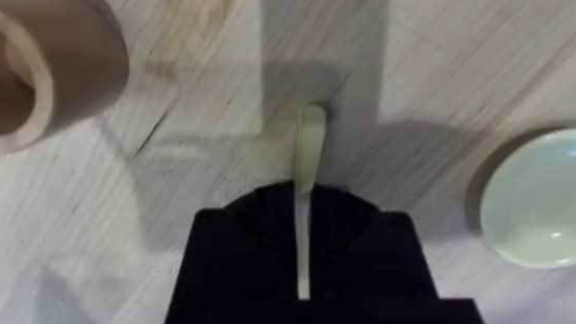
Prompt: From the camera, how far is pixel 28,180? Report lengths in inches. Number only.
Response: 8.5

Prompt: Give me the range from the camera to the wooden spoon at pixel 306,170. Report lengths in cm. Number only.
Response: 18.9

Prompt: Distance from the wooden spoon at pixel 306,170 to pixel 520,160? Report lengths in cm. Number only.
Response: 10.6

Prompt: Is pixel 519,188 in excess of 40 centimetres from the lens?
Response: no

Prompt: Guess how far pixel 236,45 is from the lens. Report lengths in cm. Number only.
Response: 18.2

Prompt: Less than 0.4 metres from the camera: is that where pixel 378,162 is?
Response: yes

